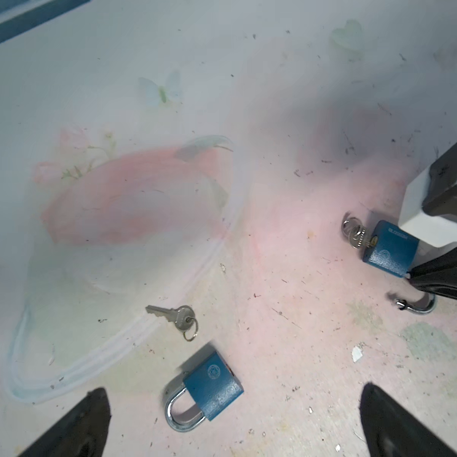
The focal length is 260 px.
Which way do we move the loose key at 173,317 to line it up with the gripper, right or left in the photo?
right
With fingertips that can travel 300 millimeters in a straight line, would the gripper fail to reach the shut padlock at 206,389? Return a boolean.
False
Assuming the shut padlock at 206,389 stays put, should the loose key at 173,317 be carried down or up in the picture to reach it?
down
